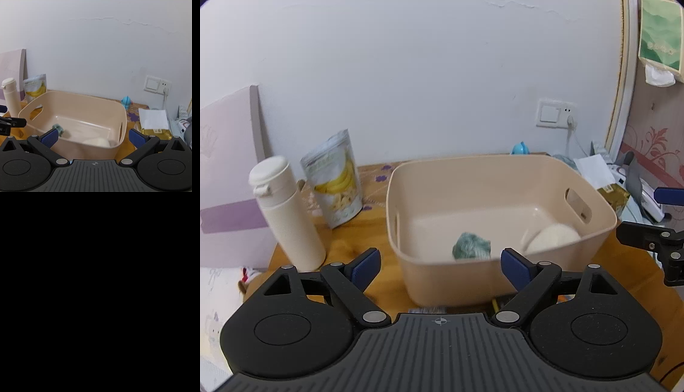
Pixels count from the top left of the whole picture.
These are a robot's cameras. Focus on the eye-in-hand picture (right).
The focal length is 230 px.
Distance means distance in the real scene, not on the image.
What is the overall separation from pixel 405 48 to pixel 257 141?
0.434m

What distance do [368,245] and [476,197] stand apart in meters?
0.206

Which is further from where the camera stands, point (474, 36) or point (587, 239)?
point (474, 36)

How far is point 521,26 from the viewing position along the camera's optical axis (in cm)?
44.7

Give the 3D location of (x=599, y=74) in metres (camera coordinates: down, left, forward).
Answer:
(-0.432, -0.552, 0.556)

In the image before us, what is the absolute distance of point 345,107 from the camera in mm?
494

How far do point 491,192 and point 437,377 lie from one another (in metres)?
0.379

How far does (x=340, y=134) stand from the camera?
37.3cm

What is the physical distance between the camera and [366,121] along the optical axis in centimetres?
52.8

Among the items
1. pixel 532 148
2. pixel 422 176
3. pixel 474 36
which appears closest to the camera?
pixel 422 176

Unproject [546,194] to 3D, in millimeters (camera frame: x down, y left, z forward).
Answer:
(-6, -202, 402)

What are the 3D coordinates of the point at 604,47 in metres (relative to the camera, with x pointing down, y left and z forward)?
(-0.530, -0.575, 0.492)

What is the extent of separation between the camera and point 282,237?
0.255 metres

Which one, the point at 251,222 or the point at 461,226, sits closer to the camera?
the point at 461,226

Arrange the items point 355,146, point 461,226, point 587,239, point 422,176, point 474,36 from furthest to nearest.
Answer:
point 355,146, point 474,36, point 461,226, point 422,176, point 587,239

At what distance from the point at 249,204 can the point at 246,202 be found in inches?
0.41

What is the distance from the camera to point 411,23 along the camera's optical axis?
40.7 cm

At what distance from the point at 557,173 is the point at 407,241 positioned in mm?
289

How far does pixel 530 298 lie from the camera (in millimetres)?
70

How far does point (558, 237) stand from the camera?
29.1 centimetres

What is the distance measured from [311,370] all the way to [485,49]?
0.626m

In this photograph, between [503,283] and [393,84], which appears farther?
[393,84]

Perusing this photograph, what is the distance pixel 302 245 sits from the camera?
0.279 metres
